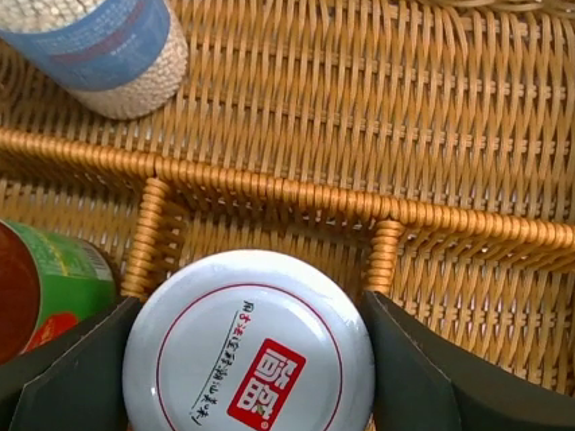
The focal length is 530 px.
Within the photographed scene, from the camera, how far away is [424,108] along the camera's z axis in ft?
0.794

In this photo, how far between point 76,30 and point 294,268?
0.103 meters

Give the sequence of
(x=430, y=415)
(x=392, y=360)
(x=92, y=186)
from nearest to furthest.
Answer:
1. (x=430, y=415)
2. (x=392, y=360)
3. (x=92, y=186)

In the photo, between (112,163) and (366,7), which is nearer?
(112,163)

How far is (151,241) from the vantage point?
18.5cm

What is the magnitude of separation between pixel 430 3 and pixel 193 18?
0.109m

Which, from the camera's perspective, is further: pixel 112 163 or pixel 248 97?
pixel 248 97

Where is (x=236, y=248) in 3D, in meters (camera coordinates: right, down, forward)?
(-0.023, 0.015, 0.235)

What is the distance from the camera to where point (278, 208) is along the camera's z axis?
0.658 feet

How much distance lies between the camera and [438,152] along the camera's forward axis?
23.8 cm

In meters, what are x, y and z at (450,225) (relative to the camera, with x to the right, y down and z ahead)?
(0.055, 0.004, 0.180)

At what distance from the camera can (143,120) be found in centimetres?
24.5

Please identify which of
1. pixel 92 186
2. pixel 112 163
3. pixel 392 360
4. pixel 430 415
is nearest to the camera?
pixel 430 415

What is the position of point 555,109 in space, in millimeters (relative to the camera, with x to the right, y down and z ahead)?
(117, -46, 237)

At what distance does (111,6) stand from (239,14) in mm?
98

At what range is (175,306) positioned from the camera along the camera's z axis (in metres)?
0.123

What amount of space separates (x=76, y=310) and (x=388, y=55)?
0.567ft

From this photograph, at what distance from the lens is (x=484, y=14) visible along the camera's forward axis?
0.803 ft

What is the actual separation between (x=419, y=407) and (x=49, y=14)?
0.142m

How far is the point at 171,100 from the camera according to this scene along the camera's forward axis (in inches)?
9.70

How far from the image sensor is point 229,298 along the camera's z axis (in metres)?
0.123

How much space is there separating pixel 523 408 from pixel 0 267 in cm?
12.5
